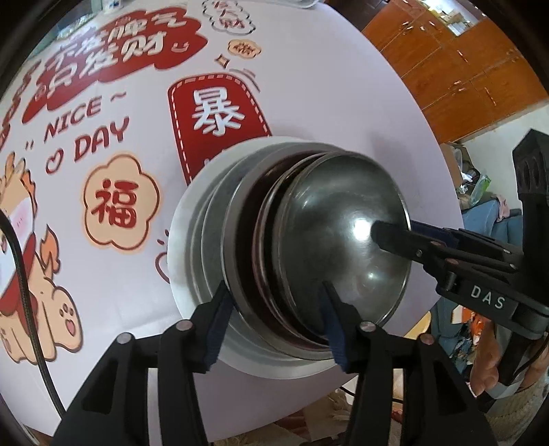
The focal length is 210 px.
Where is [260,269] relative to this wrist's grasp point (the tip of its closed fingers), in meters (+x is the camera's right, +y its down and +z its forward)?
(-0.006, -0.017, -0.028)

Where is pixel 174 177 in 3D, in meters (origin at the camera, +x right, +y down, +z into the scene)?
(-0.088, -0.049, 0.170)

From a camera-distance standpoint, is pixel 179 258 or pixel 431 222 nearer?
pixel 179 258

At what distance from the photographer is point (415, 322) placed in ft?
0.791

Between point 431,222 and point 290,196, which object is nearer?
point 290,196

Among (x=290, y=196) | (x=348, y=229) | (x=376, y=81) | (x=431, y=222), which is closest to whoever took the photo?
(x=290, y=196)

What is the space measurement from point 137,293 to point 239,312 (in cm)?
10.4

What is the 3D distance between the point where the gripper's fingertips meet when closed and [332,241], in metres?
0.048

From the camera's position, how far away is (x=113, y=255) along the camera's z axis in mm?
143

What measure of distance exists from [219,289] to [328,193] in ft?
0.280

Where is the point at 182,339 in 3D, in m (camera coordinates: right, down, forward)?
(-0.034, 0.040, 0.067)

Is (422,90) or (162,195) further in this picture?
(422,90)

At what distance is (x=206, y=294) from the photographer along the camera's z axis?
0.153 m

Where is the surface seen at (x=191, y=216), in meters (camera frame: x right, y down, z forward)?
(-0.062, -0.012, 0.153)

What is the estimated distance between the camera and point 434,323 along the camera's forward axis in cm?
105.2

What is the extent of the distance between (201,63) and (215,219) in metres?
0.220

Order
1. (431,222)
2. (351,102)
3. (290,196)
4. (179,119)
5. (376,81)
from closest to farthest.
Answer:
(290,196) → (179,119) → (351,102) → (431,222) → (376,81)

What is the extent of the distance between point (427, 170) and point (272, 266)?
38.0 cm

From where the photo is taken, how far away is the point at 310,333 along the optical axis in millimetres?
104

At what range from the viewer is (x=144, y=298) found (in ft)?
0.484

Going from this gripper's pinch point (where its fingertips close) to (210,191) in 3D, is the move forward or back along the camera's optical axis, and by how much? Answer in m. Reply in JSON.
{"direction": "forward", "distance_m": 0.030}

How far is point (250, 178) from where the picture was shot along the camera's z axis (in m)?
0.117

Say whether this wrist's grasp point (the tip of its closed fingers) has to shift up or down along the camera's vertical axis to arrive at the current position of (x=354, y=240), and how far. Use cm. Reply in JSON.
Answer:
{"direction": "up", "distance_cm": 2.9}

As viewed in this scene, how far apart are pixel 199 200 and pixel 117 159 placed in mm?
102

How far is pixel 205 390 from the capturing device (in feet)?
0.487

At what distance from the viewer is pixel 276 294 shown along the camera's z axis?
100 millimetres

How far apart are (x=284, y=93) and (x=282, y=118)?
47mm
